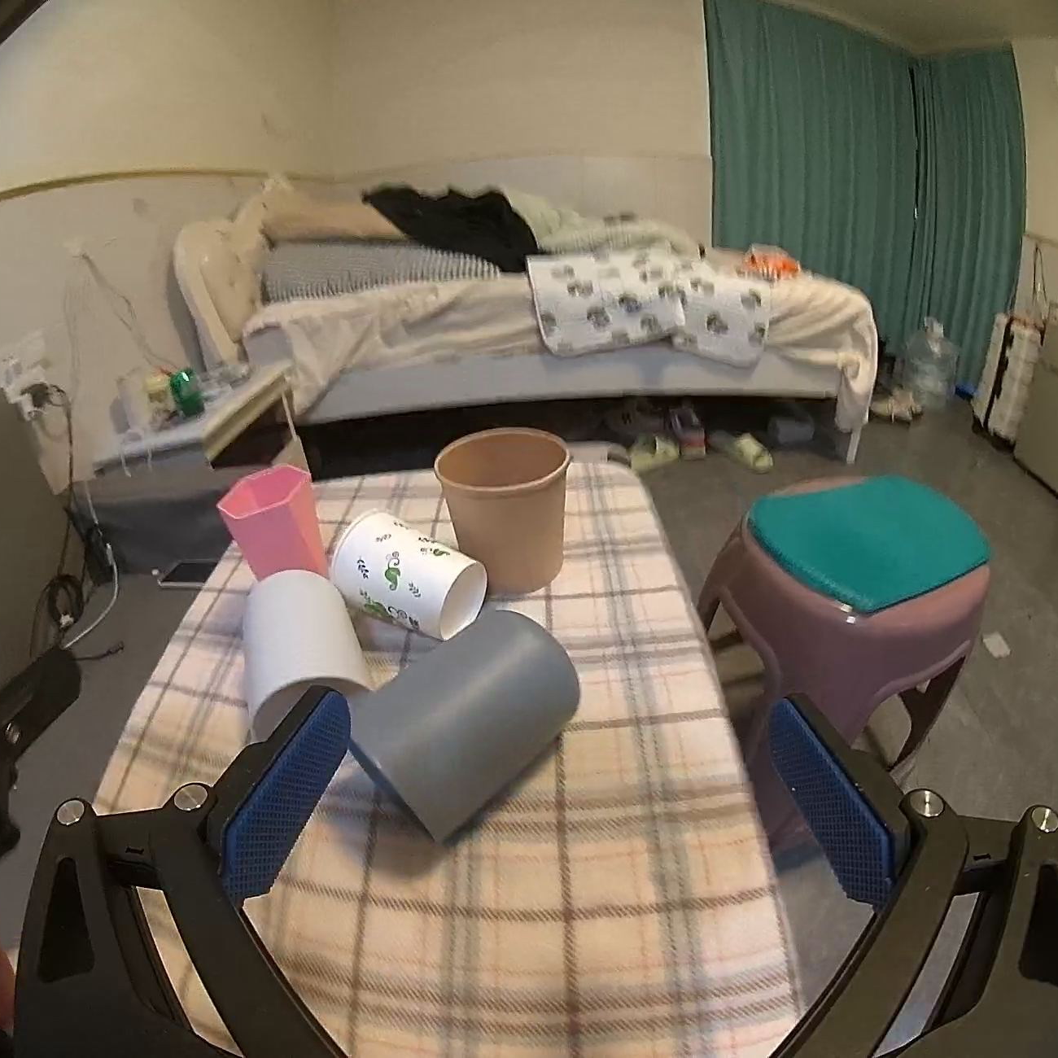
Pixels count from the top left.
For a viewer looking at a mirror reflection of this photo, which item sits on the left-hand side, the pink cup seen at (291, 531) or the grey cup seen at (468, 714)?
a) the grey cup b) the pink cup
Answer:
a
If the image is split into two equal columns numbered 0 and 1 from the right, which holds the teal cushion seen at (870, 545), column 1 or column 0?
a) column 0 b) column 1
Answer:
a
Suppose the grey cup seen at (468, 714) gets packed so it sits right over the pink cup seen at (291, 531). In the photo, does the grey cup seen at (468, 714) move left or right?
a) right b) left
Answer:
b
